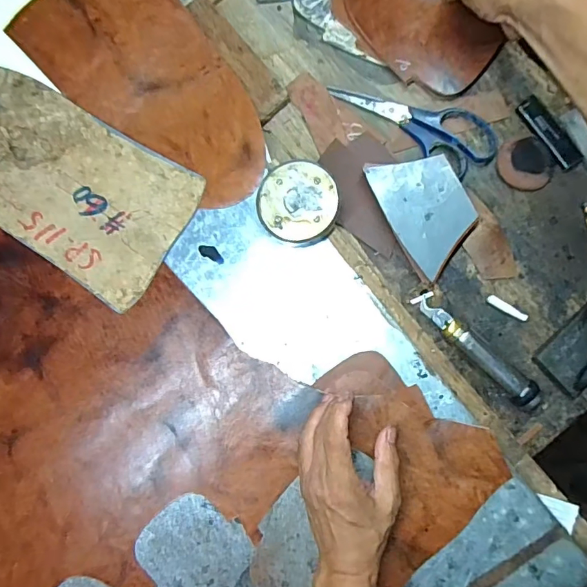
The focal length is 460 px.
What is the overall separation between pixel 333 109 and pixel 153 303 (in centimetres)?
27.2

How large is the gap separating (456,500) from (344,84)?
0.427 m

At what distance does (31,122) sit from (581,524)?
0.645 metres

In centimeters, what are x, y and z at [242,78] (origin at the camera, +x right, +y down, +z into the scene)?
(-5.2, -21.6, 48.0)

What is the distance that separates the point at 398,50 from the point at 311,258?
0.760 ft

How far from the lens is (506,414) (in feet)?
1.452

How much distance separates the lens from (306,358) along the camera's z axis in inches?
17.33

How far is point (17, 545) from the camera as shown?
1.401 ft

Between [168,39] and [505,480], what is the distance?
1.727ft

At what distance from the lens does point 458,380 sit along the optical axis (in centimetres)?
42.6

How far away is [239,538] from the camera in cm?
42.0

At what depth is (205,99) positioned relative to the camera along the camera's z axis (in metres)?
0.475

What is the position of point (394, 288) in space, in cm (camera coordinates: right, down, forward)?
(10.3, -0.4, 47.0)

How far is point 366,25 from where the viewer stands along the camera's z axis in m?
0.492

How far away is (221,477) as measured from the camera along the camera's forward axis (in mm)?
429

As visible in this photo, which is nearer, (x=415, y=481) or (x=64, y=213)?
(x=415, y=481)

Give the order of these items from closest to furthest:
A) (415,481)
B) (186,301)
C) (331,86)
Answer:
(415,481) < (186,301) < (331,86)

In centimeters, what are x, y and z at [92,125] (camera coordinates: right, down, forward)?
(-20.1, -16.6, 46.8)

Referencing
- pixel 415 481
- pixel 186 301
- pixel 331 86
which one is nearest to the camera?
pixel 415 481

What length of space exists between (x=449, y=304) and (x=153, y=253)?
30.2 cm

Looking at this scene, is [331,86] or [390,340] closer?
[390,340]

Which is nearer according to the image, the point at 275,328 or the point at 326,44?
the point at 275,328

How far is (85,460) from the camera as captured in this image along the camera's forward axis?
17.22 inches
